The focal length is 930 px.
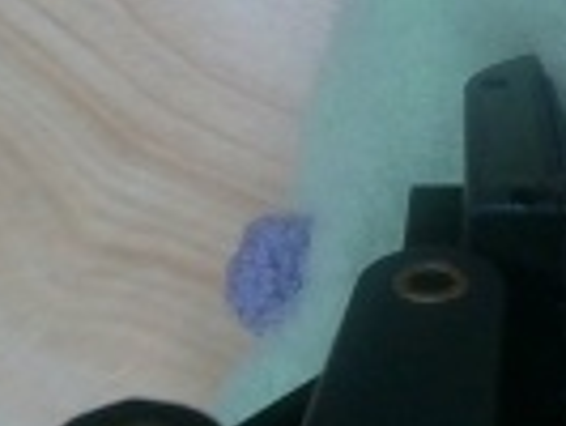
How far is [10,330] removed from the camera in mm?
157

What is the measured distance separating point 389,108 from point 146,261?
1.82 inches

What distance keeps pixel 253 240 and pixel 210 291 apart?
12 mm

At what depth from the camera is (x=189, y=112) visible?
0.527 feet

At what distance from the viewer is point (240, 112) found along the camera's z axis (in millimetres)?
158

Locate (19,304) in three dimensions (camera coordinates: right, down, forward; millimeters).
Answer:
(-40, 14, 158)

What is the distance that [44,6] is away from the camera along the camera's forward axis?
0.571 ft

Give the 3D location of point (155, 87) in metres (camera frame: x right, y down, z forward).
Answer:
(-0.021, -0.022, 0.164)

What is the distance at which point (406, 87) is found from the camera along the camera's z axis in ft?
0.449

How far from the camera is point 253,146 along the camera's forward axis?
0.156 meters

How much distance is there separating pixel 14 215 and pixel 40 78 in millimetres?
24

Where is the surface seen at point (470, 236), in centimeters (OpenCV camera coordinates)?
(1.6, 0.2, 7.8)

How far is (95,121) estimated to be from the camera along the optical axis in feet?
0.540

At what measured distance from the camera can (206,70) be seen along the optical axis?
162 mm

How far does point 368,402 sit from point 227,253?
0.092m

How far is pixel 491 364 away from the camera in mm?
63

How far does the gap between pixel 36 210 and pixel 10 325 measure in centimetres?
1.8
